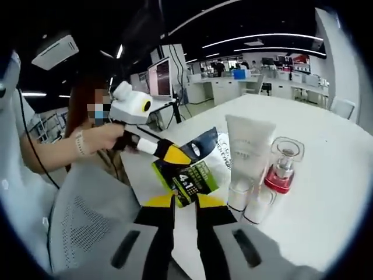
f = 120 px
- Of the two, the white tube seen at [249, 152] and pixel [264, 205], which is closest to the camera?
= pixel [264, 205]
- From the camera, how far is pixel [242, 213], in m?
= 0.124
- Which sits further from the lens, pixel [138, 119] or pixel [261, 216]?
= pixel [138, 119]
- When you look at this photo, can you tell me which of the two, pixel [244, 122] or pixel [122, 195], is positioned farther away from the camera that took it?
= pixel [122, 195]
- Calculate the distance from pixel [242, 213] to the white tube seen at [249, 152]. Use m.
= 0.081
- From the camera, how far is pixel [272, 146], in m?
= 0.104
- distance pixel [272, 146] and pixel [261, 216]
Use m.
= 0.083
